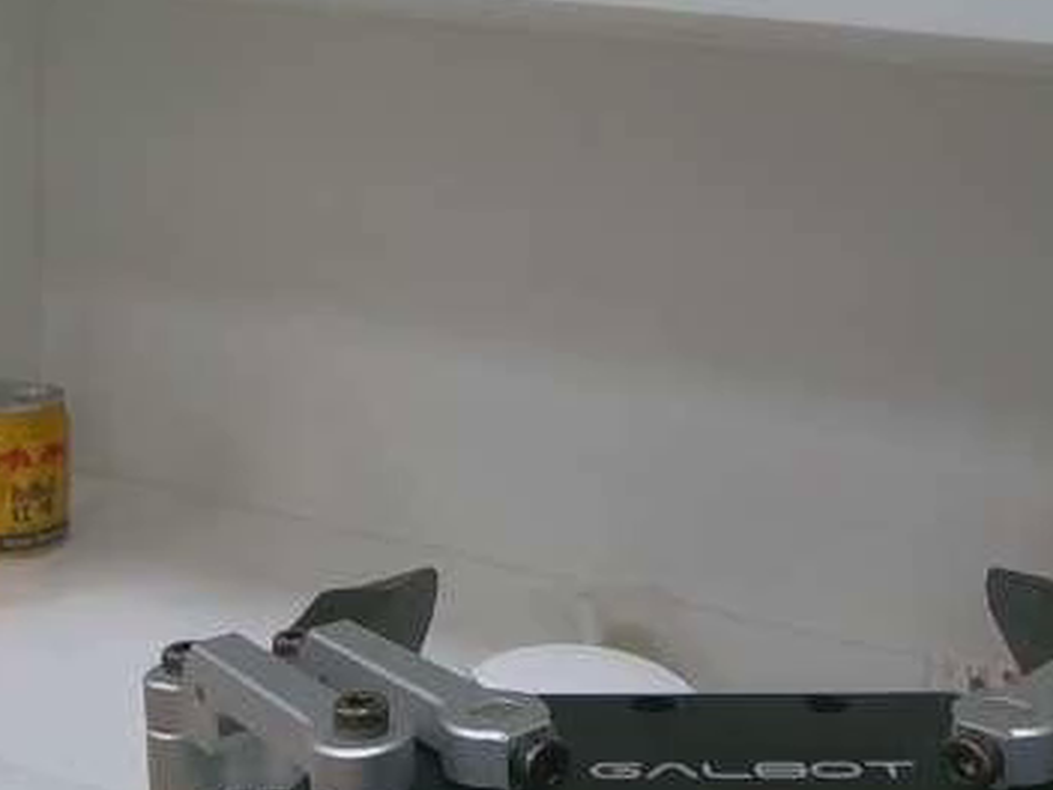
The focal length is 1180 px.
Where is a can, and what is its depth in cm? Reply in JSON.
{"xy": [13, 426], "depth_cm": 65.9}
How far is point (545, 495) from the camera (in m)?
0.724
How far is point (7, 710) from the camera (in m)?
0.528
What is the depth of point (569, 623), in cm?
66.5
